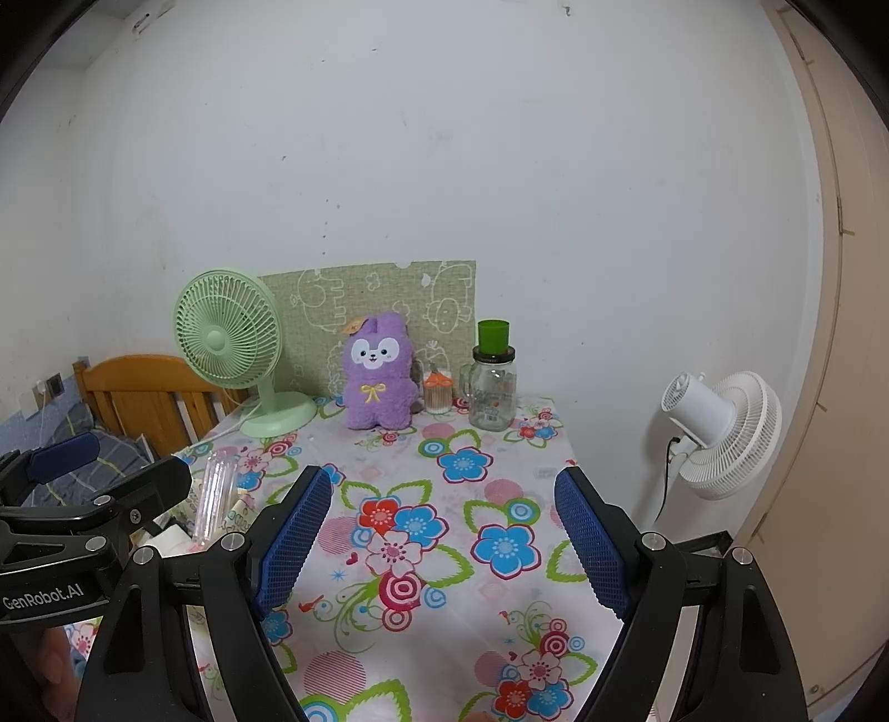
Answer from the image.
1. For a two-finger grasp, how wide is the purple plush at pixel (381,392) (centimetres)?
12.0 cm.
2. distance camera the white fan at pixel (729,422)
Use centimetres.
49.9 cm.
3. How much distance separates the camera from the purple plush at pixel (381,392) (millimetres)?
595 mm.
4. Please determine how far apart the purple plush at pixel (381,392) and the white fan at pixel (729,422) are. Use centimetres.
69.0 cm.
